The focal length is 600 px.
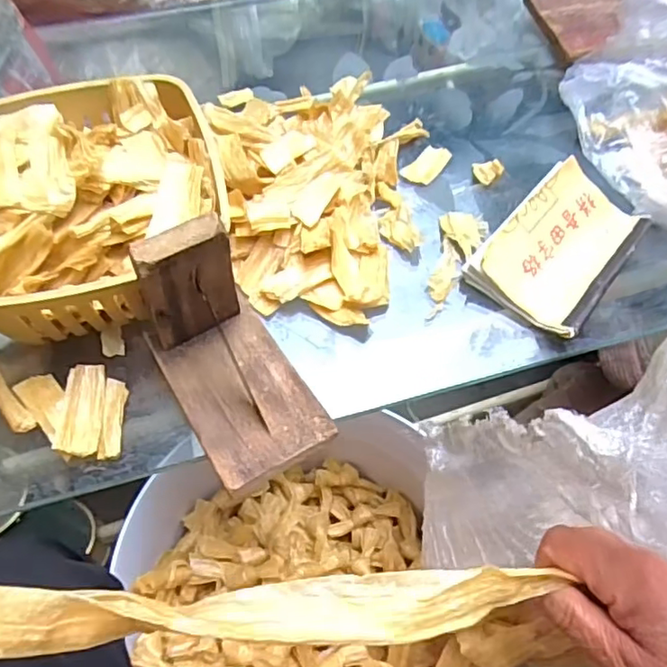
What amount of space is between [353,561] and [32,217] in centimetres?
38.5

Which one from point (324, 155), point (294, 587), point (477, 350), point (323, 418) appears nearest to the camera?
point (294, 587)

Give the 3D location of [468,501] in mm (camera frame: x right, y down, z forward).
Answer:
(88, 109, 392)

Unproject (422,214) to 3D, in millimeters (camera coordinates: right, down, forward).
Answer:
(74, -100, 503)

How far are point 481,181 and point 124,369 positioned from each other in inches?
12.99

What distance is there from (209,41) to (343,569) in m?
0.91

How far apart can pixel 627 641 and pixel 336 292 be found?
0.28 metres

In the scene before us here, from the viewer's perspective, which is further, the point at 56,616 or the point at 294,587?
the point at 294,587

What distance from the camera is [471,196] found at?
0.52 metres

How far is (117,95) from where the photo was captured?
455 mm

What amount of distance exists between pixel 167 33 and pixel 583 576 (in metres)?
1.01

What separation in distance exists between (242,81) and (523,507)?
99.4 centimetres

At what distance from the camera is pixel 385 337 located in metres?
0.46

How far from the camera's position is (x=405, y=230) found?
483 mm

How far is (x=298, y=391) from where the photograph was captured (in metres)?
0.40

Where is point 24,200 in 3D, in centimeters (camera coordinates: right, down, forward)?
(-19.7, -8.5, 38.6)

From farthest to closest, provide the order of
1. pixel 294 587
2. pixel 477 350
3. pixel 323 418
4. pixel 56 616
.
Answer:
1. pixel 477 350
2. pixel 323 418
3. pixel 294 587
4. pixel 56 616

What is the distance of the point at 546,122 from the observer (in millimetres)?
566

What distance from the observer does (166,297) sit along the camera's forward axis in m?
0.36

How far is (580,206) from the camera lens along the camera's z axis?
0.48 m

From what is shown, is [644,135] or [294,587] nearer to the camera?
[294,587]

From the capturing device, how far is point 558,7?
63.2 centimetres
